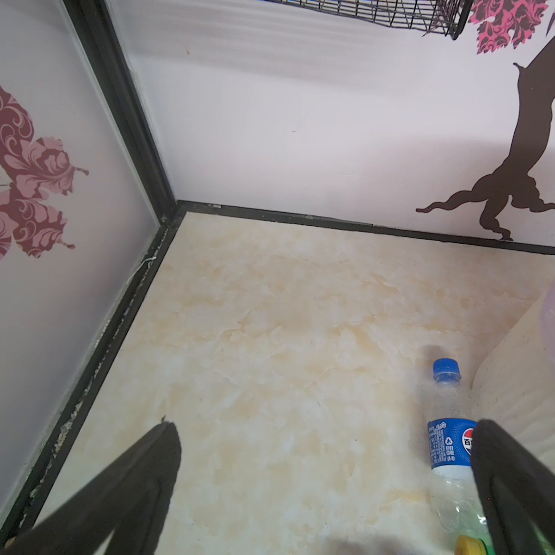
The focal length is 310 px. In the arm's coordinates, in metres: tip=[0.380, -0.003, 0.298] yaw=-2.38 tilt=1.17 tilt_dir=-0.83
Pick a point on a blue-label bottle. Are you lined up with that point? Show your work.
Blue-label bottle: at (449, 442)
Where the gripper would land if lowered vertically: (303, 517)
Offset right in the picture ≈ 0.144 m
Offset up in the picture ≈ 0.053 m
Picture right, in the arm's axes = (cos(yaw), sin(yaw)) = (cos(-2.38), sin(-2.38)) = (-0.724, -0.690)
Picture up, in the arm's axes = (-sin(yaw), cos(yaw)) = (0.690, -0.724)
Move = offset right × picture right + offset up × picture up = 0.144 × (-0.724, -0.690) + 0.053 × (0.690, -0.724) = (-0.068, -0.138) m
Goal = tip + move = (0.380, -0.003) + (-0.068, -0.138) = (0.312, -0.141) m
Distance to move = √((-0.068)² + (-0.138)²) = 0.154 m
Lined up (within 0.02 m)? 0.154 ≥ 0.02, so no
